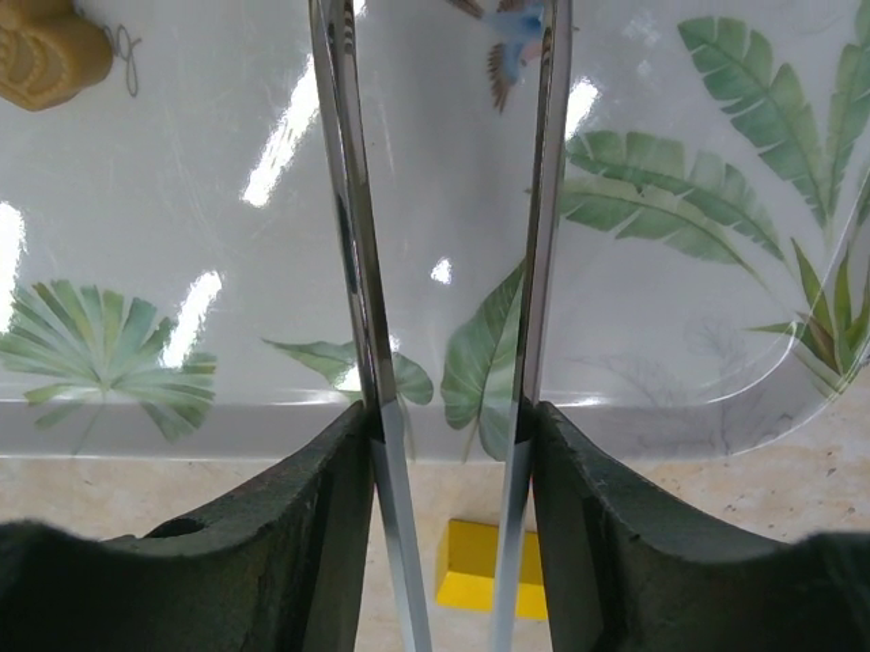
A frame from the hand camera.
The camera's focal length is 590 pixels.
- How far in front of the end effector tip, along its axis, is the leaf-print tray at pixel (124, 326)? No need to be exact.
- Something like 4 cm.
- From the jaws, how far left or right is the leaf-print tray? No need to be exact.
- Roughly 10 cm to the left.
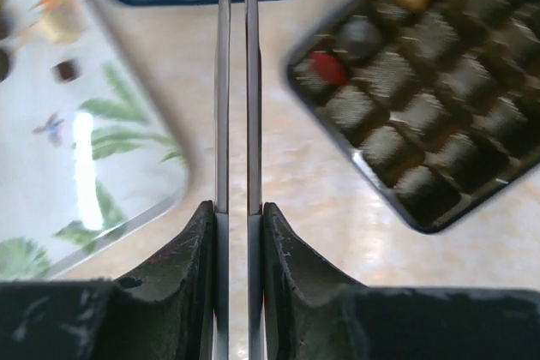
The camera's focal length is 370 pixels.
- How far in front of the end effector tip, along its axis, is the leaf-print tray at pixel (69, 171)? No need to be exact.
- Something like 15 cm.
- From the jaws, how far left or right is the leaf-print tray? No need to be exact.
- Roughly 18 cm to the left.
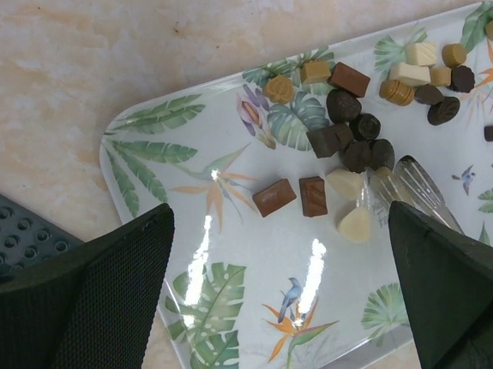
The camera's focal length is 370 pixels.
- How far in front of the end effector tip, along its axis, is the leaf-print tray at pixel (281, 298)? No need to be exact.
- Something like 5 cm.
